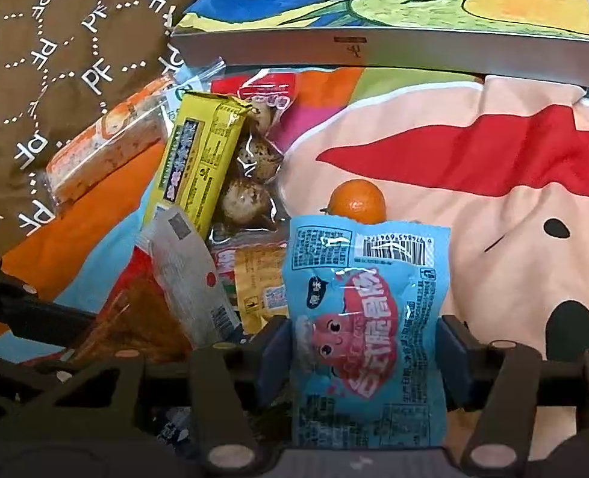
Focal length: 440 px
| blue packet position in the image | 365,319 |
